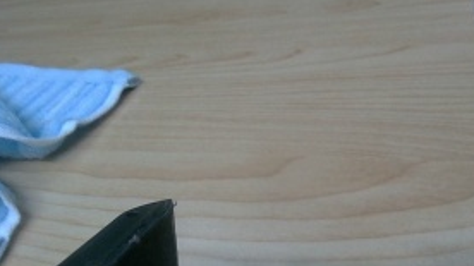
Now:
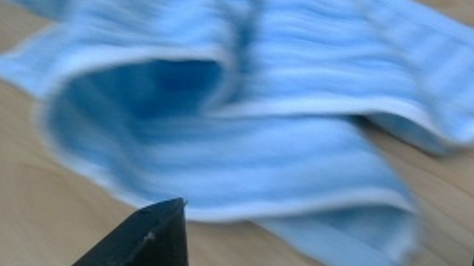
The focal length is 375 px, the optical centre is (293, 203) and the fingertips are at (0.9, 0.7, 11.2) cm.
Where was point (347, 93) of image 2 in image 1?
out of view
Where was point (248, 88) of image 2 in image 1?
out of view
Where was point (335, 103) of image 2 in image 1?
out of view
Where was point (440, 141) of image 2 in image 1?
[30, 144]
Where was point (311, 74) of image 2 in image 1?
out of view
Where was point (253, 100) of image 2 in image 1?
out of view
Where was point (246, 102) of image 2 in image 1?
out of view
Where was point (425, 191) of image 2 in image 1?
[44, 184]
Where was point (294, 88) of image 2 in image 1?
out of view
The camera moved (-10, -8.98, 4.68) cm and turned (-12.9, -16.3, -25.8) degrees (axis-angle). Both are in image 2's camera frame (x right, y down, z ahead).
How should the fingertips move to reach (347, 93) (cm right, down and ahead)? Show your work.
In image 1: out of view, so can't triangulate
Estimated depth: about 16.3 cm
Right of the camera = (x - centre x) * depth / focal length = (347 - 293) * 16.3 / 375 = 2.3 cm
Down from the camera = (y - centre y) * depth / focal length = (93 - 203) * 16.3 / 375 = -4.8 cm
From the fingertips = (right, down, depth) - fingertips = (2.3, -4.8, 16.3) - (0.9, 0.7, 11.2) = (1.4, -5.5, 5.1) cm
Between the fingers? no
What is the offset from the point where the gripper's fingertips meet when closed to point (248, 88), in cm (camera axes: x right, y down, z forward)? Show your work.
In image 1: out of view, so can't triangulate
Estimated depth: about 18.1 cm
Right of the camera = (x - centre x) * depth / focal length = (248 - 293) * 18.1 / 375 = -2.2 cm
Down from the camera = (y - centre y) * depth / focal length = (88 - 203) * 18.1 / 375 = -5.6 cm
From the fingertips = (right, down, depth) - fingertips = (-2.2, -5.6, 18.1) - (0.9, 0.7, 11.2) = (-3.1, -6.3, 6.9) cm
Between the fingers? no
